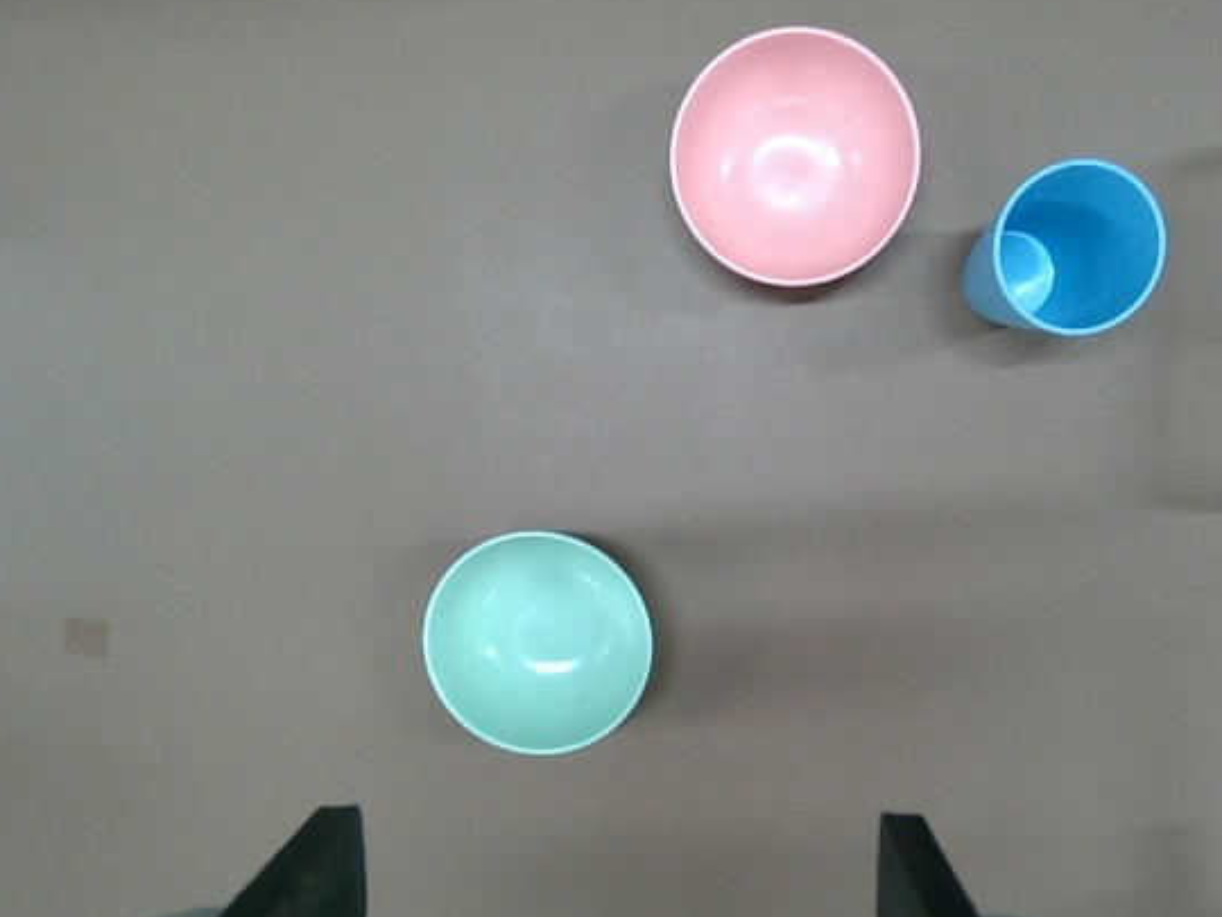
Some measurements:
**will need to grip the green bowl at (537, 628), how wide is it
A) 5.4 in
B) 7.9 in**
A) 5.4 in

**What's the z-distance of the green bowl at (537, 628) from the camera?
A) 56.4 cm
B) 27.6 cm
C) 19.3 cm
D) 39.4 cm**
A) 56.4 cm

